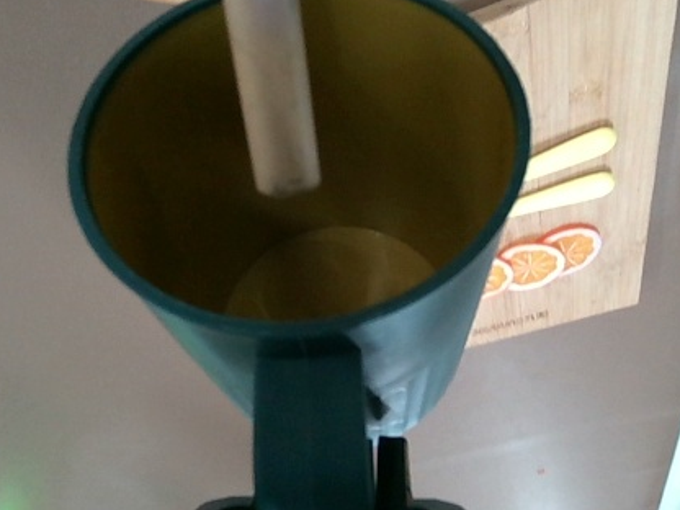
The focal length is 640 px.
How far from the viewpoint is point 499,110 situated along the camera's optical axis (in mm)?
112

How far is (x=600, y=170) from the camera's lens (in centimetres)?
43.1

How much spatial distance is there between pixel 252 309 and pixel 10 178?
299 millimetres

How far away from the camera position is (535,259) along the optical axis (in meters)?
0.488

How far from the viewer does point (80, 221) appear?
104 millimetres

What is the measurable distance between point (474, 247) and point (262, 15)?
50mm

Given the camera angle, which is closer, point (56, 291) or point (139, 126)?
point (139, 126)

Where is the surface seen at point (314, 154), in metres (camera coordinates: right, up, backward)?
(-0.005, 0.020, -0.125)

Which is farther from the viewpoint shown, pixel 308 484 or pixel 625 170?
pixel 625 170

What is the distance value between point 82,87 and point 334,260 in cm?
24.8

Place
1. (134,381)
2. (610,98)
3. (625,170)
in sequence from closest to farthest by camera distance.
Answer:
(610,98), (625,170), (134,381)

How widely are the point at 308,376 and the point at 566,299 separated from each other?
0.494 metres

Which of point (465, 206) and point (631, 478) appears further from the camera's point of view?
point (631, 478)

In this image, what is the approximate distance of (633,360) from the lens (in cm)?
67.4

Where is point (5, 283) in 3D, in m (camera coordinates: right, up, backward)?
(-0.244, -0.021, -0.477)

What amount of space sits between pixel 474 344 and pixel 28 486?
0.527 metres

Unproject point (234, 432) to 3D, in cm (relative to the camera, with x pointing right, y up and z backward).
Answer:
(-11.3, -19.2, -69.2)

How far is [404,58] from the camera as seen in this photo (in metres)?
0.130

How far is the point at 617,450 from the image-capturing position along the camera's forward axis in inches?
34.27

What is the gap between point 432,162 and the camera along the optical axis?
0.147 m

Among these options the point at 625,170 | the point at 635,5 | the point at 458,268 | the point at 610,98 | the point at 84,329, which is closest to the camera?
the point at 458,268

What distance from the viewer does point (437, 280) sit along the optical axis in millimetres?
94

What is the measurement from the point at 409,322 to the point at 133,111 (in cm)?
6.7
